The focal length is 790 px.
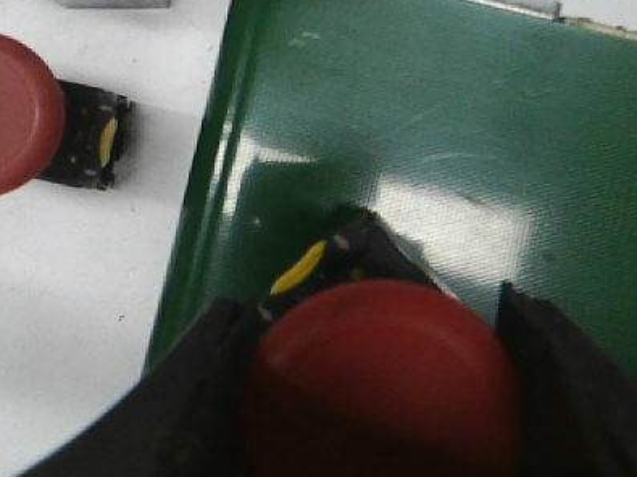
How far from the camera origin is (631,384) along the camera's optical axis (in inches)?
3.69

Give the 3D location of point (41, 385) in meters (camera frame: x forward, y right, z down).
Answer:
(0.260, -0.086, 0.045)

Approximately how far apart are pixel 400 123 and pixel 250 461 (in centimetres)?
10.1

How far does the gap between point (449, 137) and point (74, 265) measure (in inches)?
5.22

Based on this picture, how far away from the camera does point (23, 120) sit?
0.181 meters

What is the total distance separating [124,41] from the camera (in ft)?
0.836

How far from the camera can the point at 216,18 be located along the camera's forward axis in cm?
25.5

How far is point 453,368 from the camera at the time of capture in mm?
106

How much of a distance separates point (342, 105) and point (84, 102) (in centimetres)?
7.5

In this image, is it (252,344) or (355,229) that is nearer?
(252,344)

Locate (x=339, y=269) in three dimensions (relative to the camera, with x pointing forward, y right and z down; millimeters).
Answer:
(140, 4, 5)

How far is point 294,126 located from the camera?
18.8 centimetres

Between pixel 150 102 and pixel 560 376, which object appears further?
pixel 150 102

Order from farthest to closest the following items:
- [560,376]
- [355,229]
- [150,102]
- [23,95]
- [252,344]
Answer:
[150,102] > [23,95] > [355,229] > [252,344] > [560,376]

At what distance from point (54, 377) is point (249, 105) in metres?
0.123

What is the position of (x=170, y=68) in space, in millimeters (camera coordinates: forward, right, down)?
(255, -48, -55)

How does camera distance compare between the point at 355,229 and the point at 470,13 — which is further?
the point at 470,13

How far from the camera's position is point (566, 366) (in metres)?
0.098

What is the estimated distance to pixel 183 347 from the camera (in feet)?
0.347

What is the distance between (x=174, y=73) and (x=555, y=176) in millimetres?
129

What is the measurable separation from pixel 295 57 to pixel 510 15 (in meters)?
0.053

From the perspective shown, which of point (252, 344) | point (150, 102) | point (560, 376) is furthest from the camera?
point (150, 102)

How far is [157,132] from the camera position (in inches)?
10.09
